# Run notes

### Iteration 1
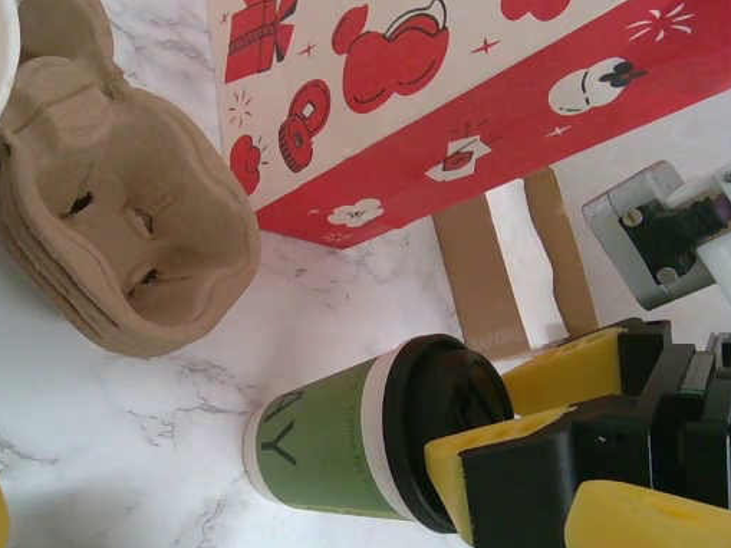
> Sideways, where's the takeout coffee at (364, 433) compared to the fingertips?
Estimate: 0.032 metres right.
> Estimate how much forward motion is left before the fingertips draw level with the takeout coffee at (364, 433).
Looks like 0.121 metres.

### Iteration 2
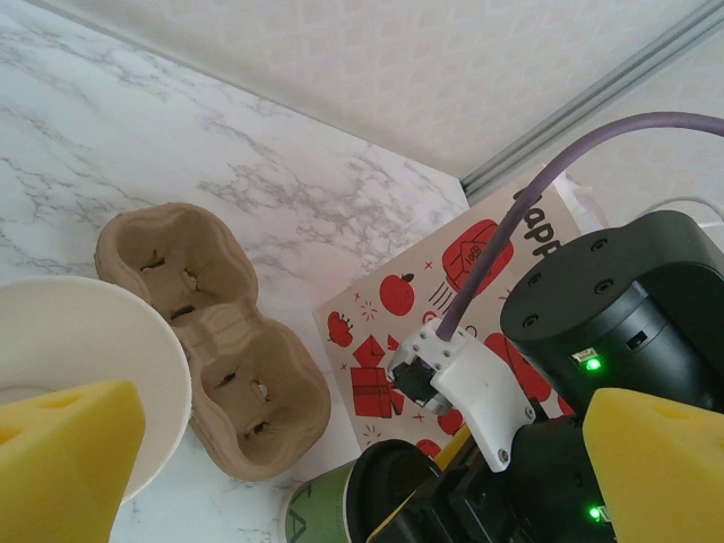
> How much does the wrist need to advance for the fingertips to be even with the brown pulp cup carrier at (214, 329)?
0.182 metres ahead.

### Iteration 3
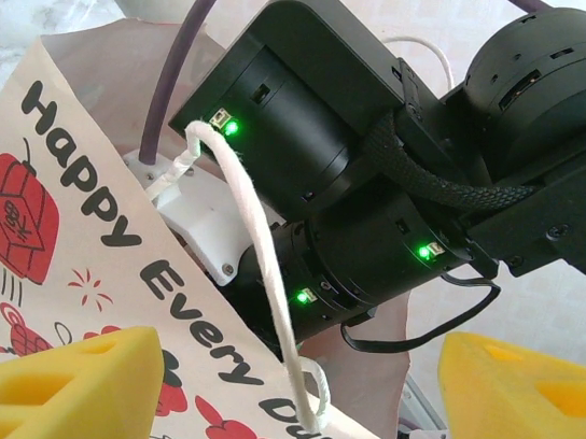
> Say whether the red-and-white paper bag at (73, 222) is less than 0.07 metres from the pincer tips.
No
